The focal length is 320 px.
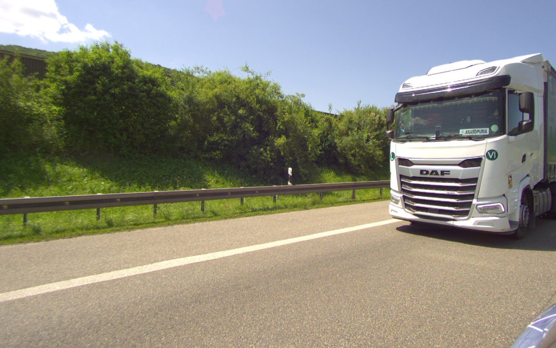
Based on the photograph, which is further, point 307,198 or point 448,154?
point 307,198

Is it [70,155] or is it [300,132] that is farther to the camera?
[300,132]

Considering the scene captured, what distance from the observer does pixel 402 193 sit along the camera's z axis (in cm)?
730

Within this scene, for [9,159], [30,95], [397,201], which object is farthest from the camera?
[30,95]

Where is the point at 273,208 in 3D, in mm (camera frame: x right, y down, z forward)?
(-150, 1034, 10122)

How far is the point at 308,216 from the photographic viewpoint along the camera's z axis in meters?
9.06

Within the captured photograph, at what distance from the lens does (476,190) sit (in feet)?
20.2

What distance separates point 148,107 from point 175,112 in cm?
135

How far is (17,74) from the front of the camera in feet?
34.2

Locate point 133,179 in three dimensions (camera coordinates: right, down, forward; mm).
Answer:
(-4946, 191, 11101)

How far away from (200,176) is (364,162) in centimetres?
1057

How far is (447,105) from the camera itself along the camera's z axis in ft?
26.2

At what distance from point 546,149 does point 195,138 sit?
11.9 meters

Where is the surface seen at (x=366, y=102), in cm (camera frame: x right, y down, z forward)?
(626, -483, 2256)

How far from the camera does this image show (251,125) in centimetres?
1461

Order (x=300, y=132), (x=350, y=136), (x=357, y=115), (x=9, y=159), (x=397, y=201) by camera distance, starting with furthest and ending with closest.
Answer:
(x=357, y=115) → (x=350, y=136) → (x=300, y=132) → (x=9, y=159) → (x=397, y=201)

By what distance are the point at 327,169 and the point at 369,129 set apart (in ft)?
16.5

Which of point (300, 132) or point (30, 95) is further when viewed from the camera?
point (300, 132)

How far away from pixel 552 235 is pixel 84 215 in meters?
10.8

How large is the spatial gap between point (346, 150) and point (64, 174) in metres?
14.1

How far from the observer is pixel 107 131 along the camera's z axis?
11732 millimetres

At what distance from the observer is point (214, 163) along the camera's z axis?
13.7 metres

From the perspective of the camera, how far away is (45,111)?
11884 millimetres
